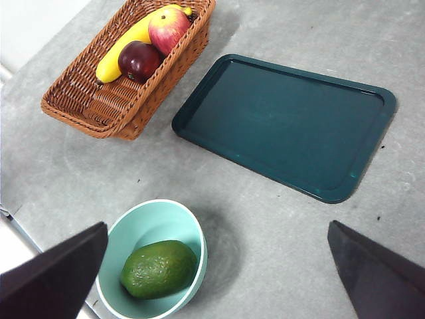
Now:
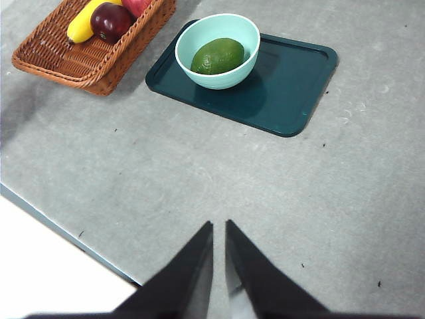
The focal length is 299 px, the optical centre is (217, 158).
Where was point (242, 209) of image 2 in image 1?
[273, 295]
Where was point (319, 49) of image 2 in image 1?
[372, 91]
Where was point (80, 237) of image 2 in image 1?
[93, 306]
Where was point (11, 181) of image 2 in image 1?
[35, 231]
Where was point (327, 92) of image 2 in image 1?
[382, 146]
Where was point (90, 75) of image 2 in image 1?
[112, 125]
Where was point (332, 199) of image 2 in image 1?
hidden
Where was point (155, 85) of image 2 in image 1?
[182, 130]
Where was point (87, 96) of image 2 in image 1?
[113, 140]
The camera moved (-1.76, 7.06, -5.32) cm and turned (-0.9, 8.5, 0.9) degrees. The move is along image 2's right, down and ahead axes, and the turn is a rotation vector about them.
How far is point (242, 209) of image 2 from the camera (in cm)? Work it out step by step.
Same point in image 1: (273, 295)
Lens distortion: small
Without the rotation = (273, 295) rotated by (0.9, -8.5, -0.9) degrees = (230, 287)
Shift in y = 287 - 209 = 78 px
Pixels from centre = 287 - 158 = 129 px
Depth = (focal length * move down - pixels from centre * move ahead) / shift = (299 * 7.06 - 129 * (-5.32)) / 78 = (2110.94 - (-686.28)) / 78 = 2797.22 / 78 = 35.9 cm
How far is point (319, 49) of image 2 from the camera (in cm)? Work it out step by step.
Same point in image 1: (372, 91)
Lens distortion: small
Without the rotation = (372, 91) rotated by (0.9, -8.5, -0.9) degrees = (319, 88)
Shift in y = 88 - 49 = 39 px
Pixels from centre = 88 - 158 = -70 px
Depth = (focal length * move down - pixels from centre * move ahead) / shift = (299 * 7.06 - (-70) * (-5.32)) / 39 = (2110.94 - 372.4) / 39 = 1738.54 / 39 = 44.6 cm
